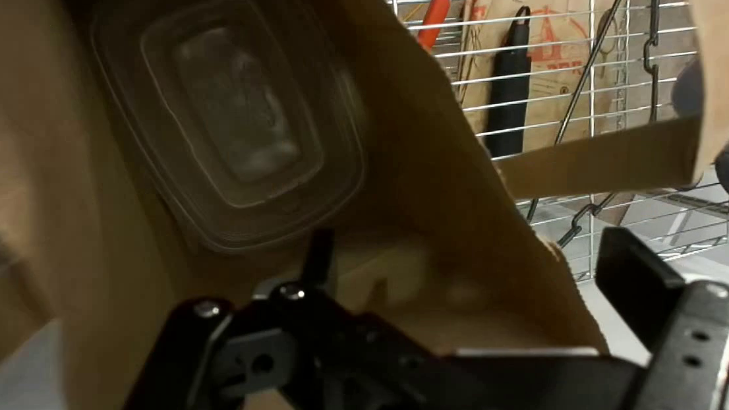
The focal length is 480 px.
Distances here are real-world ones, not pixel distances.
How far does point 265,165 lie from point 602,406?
0.423 metres

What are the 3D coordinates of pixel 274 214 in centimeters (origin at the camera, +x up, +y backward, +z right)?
(-0.9, -46.9, -8.6)

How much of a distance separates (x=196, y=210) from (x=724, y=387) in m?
0.421

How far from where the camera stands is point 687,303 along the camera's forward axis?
4.26 inches

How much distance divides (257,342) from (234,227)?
14.11 inches

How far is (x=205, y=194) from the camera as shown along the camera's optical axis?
0.451 meters

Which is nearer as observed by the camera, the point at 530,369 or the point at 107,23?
the point at 530,369

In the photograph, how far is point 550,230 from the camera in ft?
2.078

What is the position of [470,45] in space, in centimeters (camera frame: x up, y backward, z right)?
(26.9, -80.9, 17.9)

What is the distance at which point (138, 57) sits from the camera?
16.48 inches

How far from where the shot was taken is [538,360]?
3.71 inches

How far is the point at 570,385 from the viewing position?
8.7 centimetres

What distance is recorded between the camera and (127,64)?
0.414m

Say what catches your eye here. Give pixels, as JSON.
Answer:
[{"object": "clear plastic container", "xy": [238, 107]}]

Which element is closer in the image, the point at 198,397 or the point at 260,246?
the point at 198,397

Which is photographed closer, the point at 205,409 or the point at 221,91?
the point at 205,409

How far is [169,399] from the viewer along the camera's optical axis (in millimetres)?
84

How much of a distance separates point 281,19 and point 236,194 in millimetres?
167
